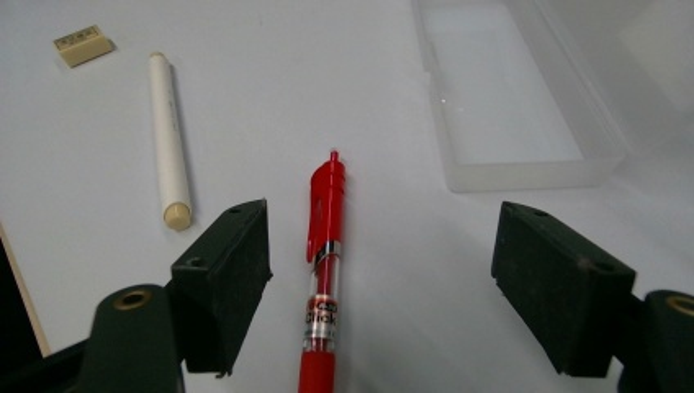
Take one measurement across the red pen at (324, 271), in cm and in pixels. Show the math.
Physical size: about 1.0 cm
Edges: (312, 271), (338, 273)
Size in the image = sqrt((338 - 312)^2 + (273 - 271)^2) = 26 px
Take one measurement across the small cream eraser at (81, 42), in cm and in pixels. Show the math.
Physical size: about 2.3 cm
Edges: (77, 31), (89, 60)
Size in the image = sqrt((89 - 77)^2 + (60 - 31)^2) = 31 px
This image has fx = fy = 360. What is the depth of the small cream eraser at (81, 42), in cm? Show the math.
Depth = focal length * physical size / size in the image = 360 * 2.3 / 31 = 26.7 cm
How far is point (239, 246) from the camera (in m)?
0.077
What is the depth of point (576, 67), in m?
0.210
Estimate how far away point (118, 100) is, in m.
0.230
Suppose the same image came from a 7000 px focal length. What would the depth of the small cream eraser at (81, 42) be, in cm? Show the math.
Depth = focal length * physical size / size in the image = 7000 * 2.3 / 31 = 519.4 cm
